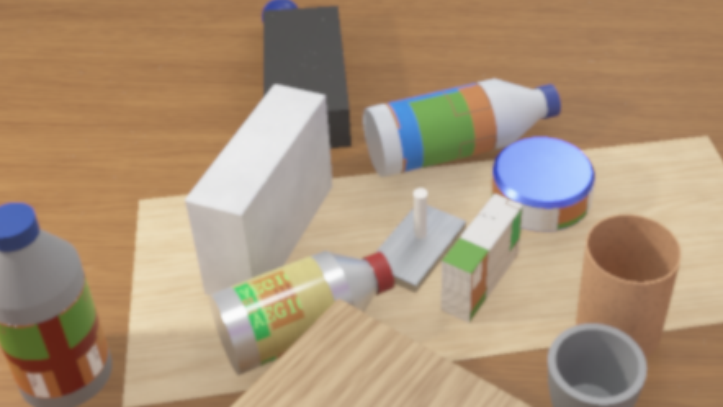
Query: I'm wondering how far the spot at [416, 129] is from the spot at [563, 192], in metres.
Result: 0.132 metres
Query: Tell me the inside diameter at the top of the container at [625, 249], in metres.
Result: 0.063 metres
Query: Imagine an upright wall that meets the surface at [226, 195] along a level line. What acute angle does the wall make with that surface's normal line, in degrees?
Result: 0°
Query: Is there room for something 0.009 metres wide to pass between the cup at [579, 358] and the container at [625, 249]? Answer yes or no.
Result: yes
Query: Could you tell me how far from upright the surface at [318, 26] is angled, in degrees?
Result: 90°
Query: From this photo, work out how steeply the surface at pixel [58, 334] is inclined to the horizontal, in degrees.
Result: 90°
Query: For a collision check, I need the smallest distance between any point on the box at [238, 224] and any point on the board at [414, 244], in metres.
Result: 0.063 metres
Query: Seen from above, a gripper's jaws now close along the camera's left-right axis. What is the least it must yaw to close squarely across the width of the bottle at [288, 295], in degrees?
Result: 67°
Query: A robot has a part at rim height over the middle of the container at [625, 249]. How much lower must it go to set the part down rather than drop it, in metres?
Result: 0.080 metres
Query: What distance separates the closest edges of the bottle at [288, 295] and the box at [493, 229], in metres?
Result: 0.034 metres
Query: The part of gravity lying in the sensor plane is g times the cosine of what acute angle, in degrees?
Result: 44°
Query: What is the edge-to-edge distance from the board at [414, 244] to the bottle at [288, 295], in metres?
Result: 0.012 metres
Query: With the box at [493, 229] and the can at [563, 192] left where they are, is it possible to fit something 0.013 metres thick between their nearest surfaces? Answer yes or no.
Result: yes
